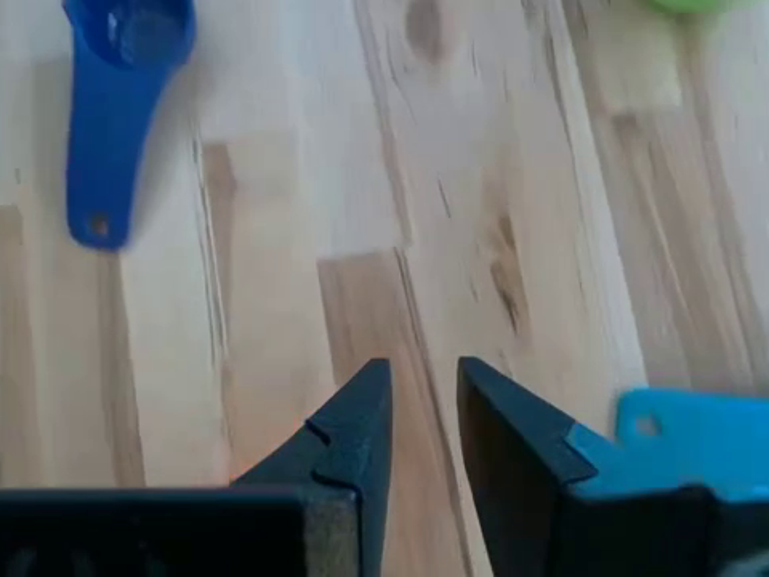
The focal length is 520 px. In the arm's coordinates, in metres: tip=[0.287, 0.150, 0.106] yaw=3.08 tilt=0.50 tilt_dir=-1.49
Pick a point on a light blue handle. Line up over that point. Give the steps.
Light blue handle: pixel (755, 441)
Where the gripper would land: (426, 369)
Gap right in the image ≈ 0.124 m
Gap up in the image ≈ -0.026 m
Image right, in the arm's axes = (cos(yaw), sin(yaw)) = (cos(3.08), sin(3.08)) = (-0.998, 0.062)
Image up, in the arm's axes = (-sin(yaw), cos(yaw)) = (-0.062, -0.998)
Move = gap right × image right + gap up × image up = 0.124 × (-0.998, 0.062) + (-0.026) × (-0.062, -0.998) = (-0.122, 0.034) m
Target = tip + move = (0.287, 0.150) + (-0.122, 0.034) = (0.165, 0.184) m
Distance to move = √((-0.122)² + 0.034²) = 0.127 m
Already lined up (within 0.02 m)? 0.127 ≥ 0.02, so no
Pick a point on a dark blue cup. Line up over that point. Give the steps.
Dark blue cup: pixel (122, 66)
Where the gripper would land: (426, 369)
Gap right in the image ≈ -0.131 m
Gap up in the image ≈ 0.131 m
Image right, in the arm's axes = (cos(yaw), sin(yaw)) = (cos(3.08), sin(3.08)) = (-0.998, 0.062)
Image up, in the arm's axes = (-sin(yaw), cos(yaw)) = (-0.062, -0.998)
Move = gap right × image right + gap up × image up = -0.131 × (-0.998, 0.062) + 0.131 × (-0.062, -0.998) = (0.123, -0.139) m
Target = tip + move = (0.287, 0.150) + (0.123, -0.139) = (0.410, 0.011) m
Distance to move = √(0.123² + (-0.139)²) = 0.186 m
Already lined up (within 0.02 m)? 0.186 ≥ 0.02, so no
